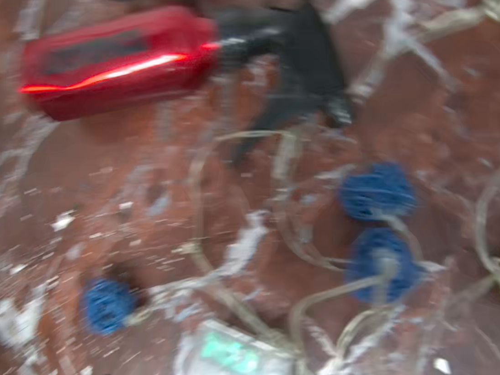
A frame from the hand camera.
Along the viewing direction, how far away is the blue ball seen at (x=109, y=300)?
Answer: Close to 18.7 cm.
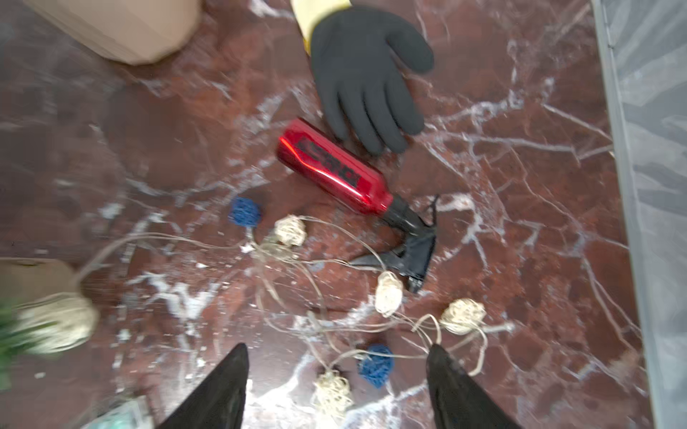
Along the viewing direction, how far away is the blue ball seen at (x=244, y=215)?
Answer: Close to 23.9 cm.
